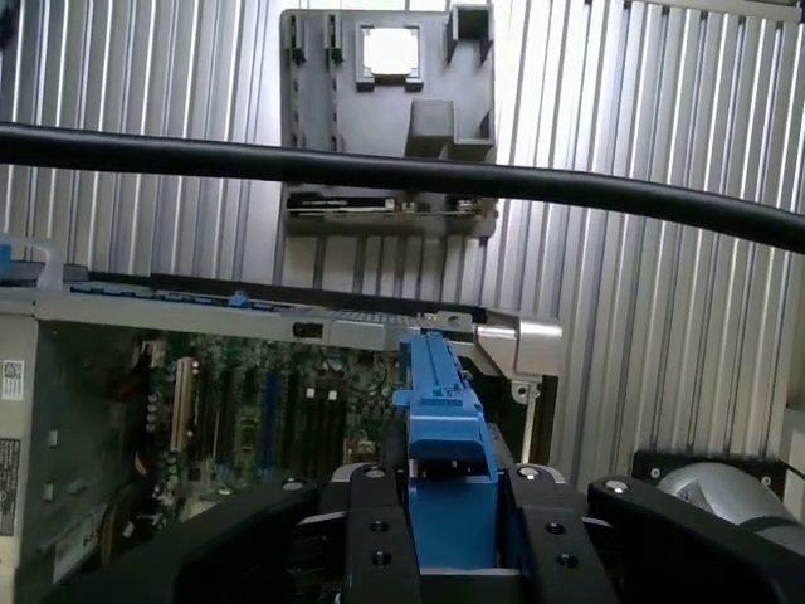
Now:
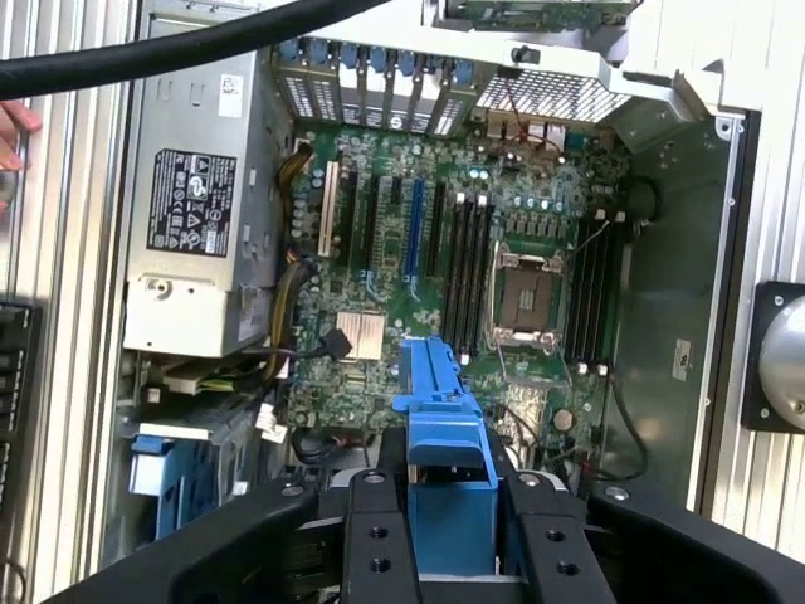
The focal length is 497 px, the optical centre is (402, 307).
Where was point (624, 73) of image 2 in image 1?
[423, 330]
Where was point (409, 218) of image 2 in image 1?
[265, 407]
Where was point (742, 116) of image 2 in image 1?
[539, 380]
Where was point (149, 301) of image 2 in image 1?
out of view
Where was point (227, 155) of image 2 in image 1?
[10, 437]
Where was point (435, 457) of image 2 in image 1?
moved
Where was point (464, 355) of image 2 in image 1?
hidden
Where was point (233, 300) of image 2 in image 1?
[28, 566]
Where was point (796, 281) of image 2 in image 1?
[676, 451]
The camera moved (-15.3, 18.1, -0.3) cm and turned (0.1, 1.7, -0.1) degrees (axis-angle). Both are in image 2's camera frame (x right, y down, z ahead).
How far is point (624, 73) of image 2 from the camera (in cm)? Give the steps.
Same point in image 1: (423, 330)
Lens distortion: small
Without the rotation = (423, 330) rotated by (-0.1, -1.7, 0.1) degrees = (408, 331)
Disparity in y = 331 − 73 = 258 px
Pixels from centre = 331 − 307 = 24 px
Depth = (focal length × move down − pixels from centre × move ahead) / disparity = (497 × 18.1 − 24 × (-0.3)) / 258 = (8995.7 − (-7.2)) / 258 = 9002.9 / 258 = 34.9 cm
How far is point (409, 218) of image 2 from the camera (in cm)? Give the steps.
Same point in image 1: (265, 407)
Lens distortion: small
Without the rotation = (265, 407) rotated by (-0.1, -1.7, 0.1) degrees = (249, 409)
Disparity in y = 409 − 218 = 191 px
Pixels from centre = 409 − 307 = 102 px
Depth = (focal length × move down − pixels from centre × move ahead) / disparity = (497 × 18.1 − 102 × (-0.3)) / 191 = (8995.7 − (-30.6)) / 191 = 9026.3 / 191 = 47.3 cm
